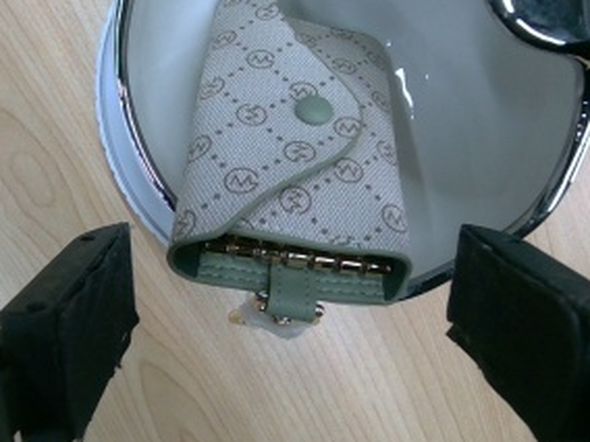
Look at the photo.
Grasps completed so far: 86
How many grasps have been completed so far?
So far, 86 grasps have been completed.
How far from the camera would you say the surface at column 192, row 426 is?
Close to 0.210 m.
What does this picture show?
A patterned key case with green trim rests partly in a white, shiny-rimmed container on a light wood-grain surface, with two dark gripper fingers on either side.
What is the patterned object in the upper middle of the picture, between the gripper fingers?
It is a key case with a snap-button flap.
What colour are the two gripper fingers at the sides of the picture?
Black
